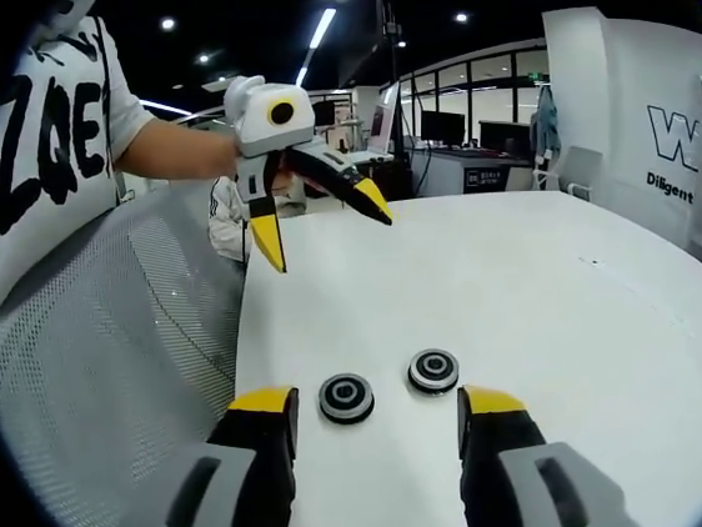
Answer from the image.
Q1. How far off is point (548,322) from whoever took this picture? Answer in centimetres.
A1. 24 centimetres

